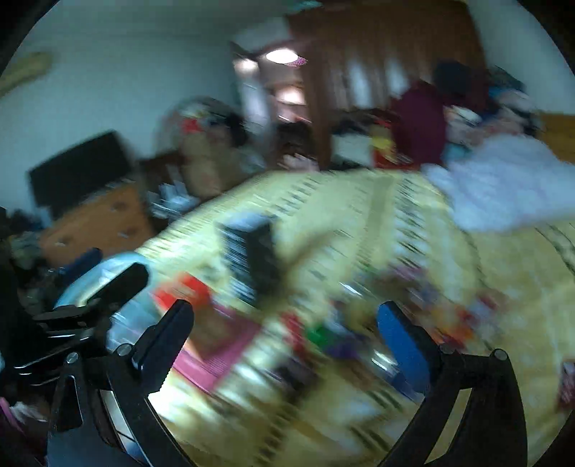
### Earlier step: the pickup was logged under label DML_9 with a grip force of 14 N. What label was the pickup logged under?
DML_9

### Does the wooden dresser at (101,223) sit beyond the 75 centimeters mark from the camera?
Yep.

### Does the surface at (389,219) fall at a range of less than 30 centimeters from the camera?
Nope.

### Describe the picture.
A blurry view of a cluttered bedroom, with black gripper parts in front of a bed covered in a patterned yellowish sheet and scattered colourful items.

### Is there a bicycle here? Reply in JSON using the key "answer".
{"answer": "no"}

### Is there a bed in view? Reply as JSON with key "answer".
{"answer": "yes"}

### I need the actual distance from the surface at (372,286) to the wooden dresser at (101,223), not the on-screen one. Give it in cm.
About 141.8 centimeters.

### What's the depth of the surface at (372,286) in this frame (cm)?
About 43.9 centimeters.

